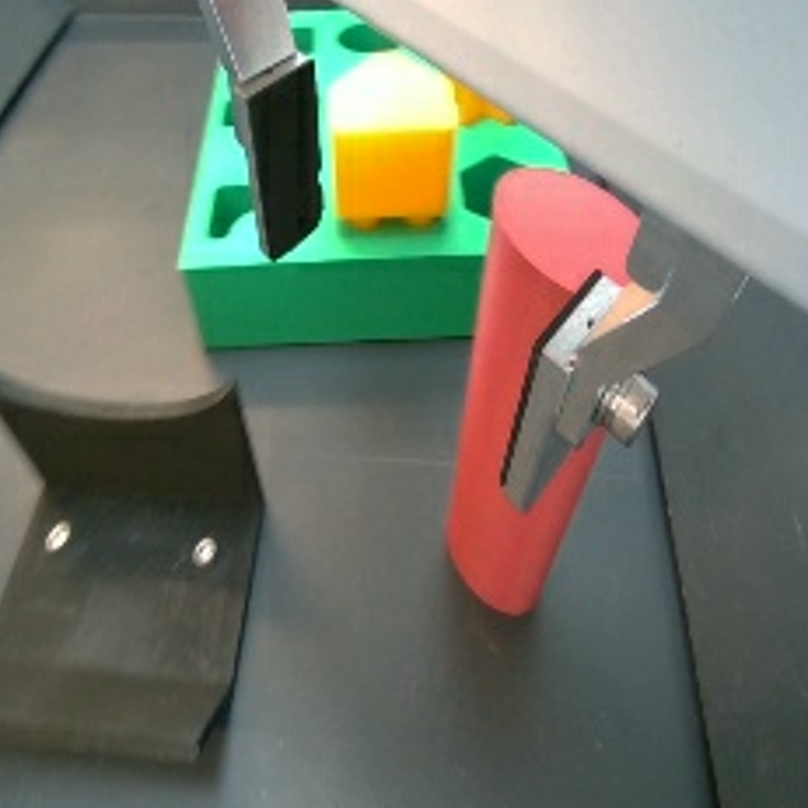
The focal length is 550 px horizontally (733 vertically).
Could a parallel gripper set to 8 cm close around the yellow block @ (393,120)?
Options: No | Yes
Yes
